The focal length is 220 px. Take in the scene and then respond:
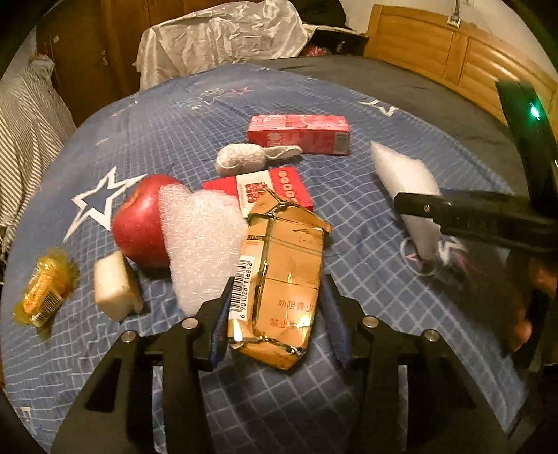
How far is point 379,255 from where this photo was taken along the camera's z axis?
0.166 meters

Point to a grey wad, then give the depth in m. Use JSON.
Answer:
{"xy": [241, 159], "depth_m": 0.210}

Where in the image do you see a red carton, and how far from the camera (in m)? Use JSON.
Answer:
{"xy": [300, 134], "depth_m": 0.255}

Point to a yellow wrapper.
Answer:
(45, 290)

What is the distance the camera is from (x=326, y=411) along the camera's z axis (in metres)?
0.093

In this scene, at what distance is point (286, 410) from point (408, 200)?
0.176 metres

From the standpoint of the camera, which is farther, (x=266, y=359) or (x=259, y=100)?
(x=259, y=100)

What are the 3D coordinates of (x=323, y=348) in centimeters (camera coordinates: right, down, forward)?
(2.6, 7.4, 12.2)

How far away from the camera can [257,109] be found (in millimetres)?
376

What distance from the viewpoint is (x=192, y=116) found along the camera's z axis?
1.226ft

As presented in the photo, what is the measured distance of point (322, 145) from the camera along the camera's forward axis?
0.264 metres

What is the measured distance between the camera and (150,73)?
82.2 centimetres

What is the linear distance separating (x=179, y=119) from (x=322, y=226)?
16.07 inches

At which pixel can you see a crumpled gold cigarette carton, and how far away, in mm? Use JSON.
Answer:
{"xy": [283, 279], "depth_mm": 110}

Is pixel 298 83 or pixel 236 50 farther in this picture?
pixel 236 50

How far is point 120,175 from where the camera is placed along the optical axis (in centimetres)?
25.4

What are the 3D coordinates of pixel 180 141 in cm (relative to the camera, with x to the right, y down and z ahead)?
(-16.8, -14.9, 30.4)

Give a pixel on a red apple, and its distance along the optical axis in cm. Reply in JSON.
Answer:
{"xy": [140, 224], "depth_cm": 13.1}

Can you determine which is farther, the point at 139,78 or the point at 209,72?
the point at 139,78

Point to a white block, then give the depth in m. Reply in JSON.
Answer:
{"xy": [115, 286], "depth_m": 0.115}

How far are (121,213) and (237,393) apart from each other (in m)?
0.156

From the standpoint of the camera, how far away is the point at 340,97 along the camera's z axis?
434 millimetres

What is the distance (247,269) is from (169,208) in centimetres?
6.5
